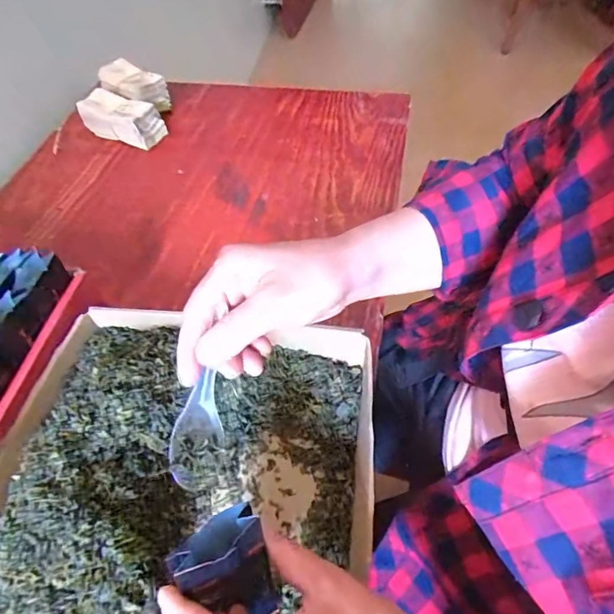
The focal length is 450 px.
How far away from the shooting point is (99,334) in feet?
1.414

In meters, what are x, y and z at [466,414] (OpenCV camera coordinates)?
(0.139, 0.094, 0.390)

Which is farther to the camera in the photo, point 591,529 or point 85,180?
point 85,180

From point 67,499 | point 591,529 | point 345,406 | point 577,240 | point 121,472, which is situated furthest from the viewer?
point 345,406

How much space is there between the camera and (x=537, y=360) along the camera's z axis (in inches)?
10.37

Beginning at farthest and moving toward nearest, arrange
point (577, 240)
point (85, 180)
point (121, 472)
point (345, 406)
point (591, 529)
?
point (85, 180)
point (345, 406)
point (121, 472)
point (577, 240)
point (591, 529)

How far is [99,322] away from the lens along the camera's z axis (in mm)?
430

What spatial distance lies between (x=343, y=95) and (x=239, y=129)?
202mm

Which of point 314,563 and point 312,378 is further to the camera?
point 312,378

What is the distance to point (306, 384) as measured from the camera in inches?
16.59

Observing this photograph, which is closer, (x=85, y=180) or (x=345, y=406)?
(x=345, y=406)

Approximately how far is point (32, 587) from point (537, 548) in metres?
0.312

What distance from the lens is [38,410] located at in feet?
1.265

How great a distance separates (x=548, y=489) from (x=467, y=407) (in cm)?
17.1

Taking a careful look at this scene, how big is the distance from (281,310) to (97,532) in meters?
0.205

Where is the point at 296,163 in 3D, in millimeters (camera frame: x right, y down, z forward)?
(-16, -215, 673)

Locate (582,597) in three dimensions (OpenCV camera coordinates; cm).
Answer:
(12.7, 13.4, 20.7)

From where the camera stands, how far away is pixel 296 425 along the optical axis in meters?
0.419

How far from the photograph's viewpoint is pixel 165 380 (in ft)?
1.210

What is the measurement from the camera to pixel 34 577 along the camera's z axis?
0.296 meters

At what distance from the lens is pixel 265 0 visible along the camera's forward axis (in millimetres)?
1801

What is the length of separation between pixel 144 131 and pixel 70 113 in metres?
0.211

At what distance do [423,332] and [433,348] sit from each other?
0.159 ft
